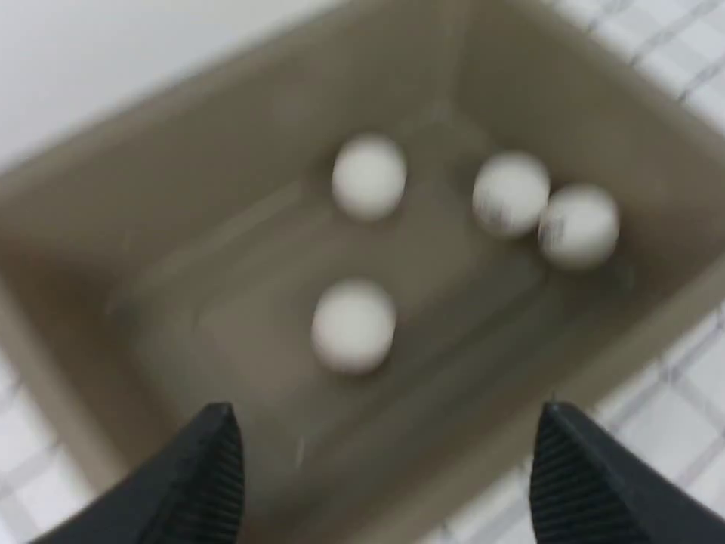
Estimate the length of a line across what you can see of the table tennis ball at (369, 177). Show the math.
Physical size ~ 3.9 cm
Edge pixels: (332, 177), (405, 177)
Size in the image = 405 - 332 = 73 px
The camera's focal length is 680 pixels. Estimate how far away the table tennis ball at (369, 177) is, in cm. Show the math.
Depth = focal length * physical size / size in the image = 680 * 3.9 / 73 = 36.3 cm
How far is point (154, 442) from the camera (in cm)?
27.0
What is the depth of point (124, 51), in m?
0.278
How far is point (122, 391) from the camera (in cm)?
28.4
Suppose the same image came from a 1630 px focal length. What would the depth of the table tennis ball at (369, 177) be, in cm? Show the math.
Depth = focal length * physical size / size in the image = 1630 * 3.9 / 73 = 87.1 cm
